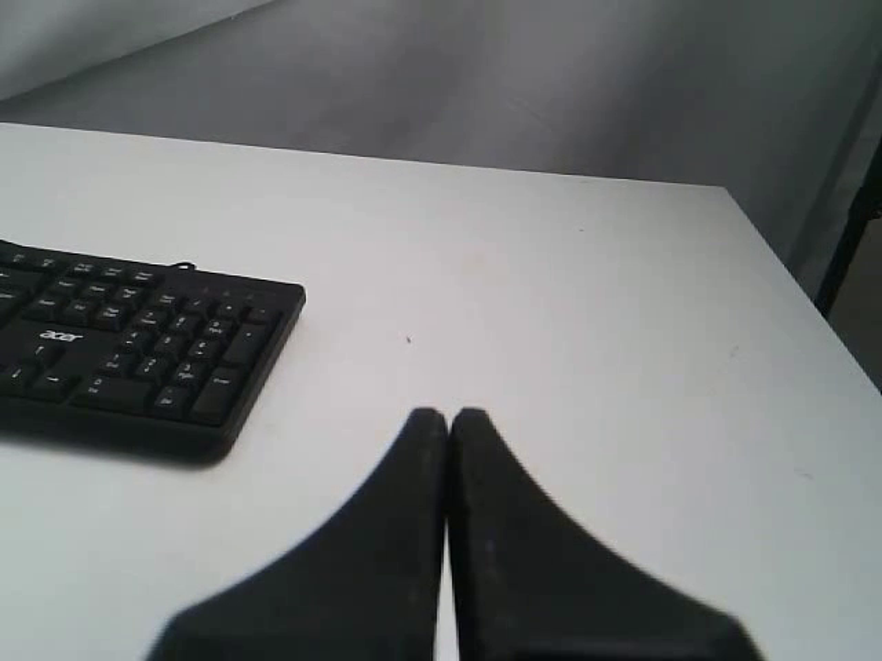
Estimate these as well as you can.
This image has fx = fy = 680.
Compared with the fingertips, the keyboard seen at <130, 357> sits off to the side by 0.16 meters to the left.
The camera sees the keyboard seen at <130, 357> at a depth of 0.36 meters.
